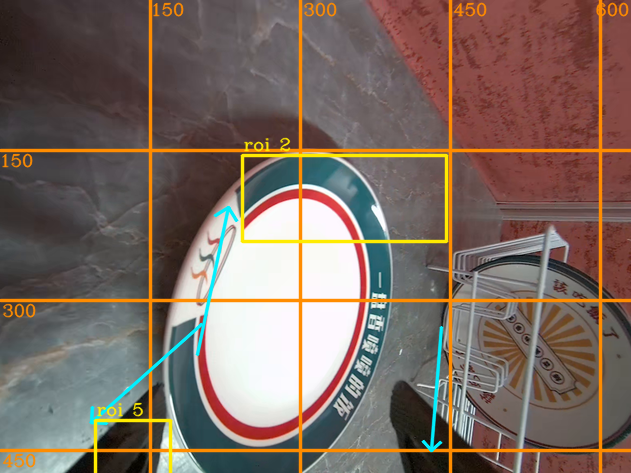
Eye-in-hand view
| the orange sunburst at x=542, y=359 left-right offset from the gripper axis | 12 inches right |
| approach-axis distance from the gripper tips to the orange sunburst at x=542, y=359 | 6 inches |
